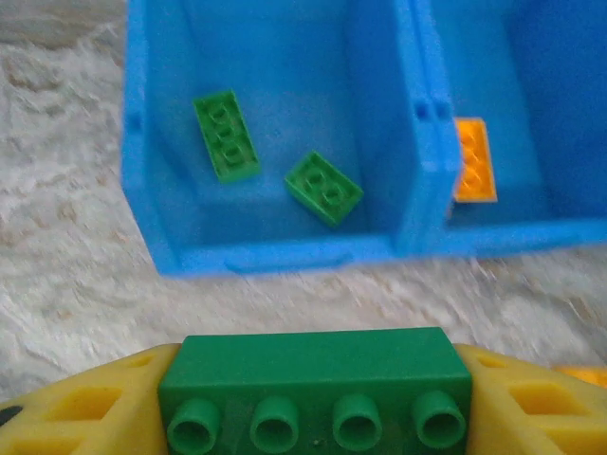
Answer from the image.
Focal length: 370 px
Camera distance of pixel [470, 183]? About 0.27 m.
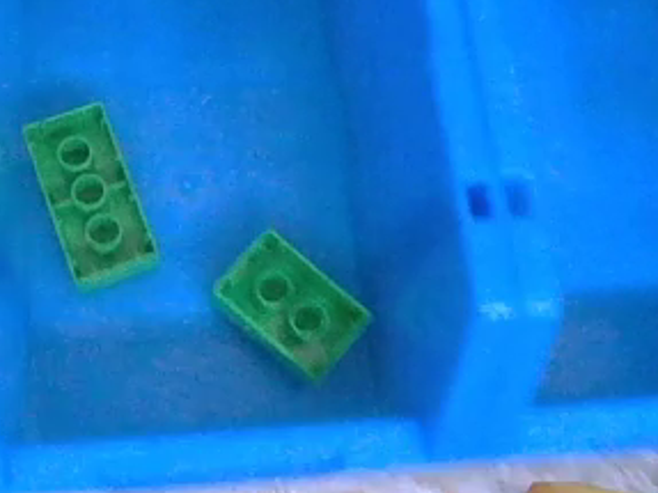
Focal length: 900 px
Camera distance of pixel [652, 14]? About 0.41 m.
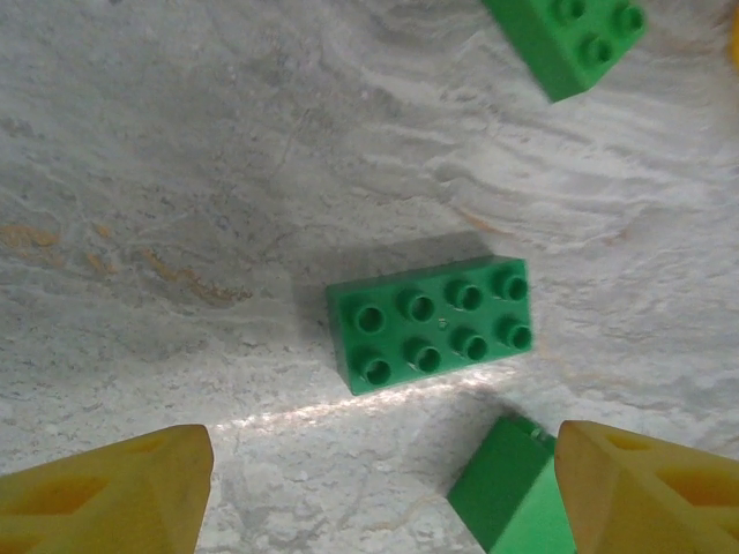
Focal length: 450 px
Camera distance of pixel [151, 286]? About 0.13 m.
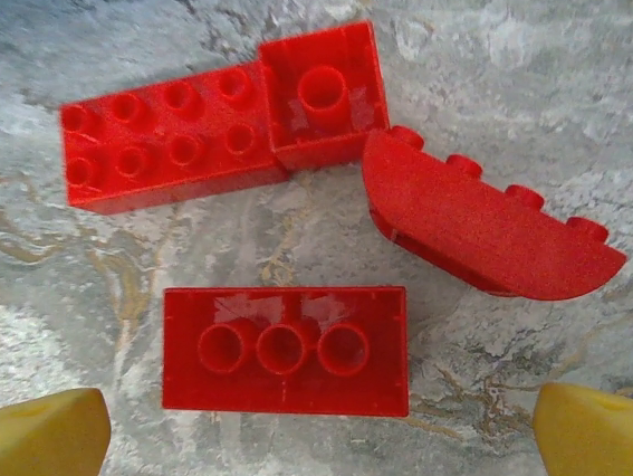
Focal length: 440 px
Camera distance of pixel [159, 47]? About 0.15 m.
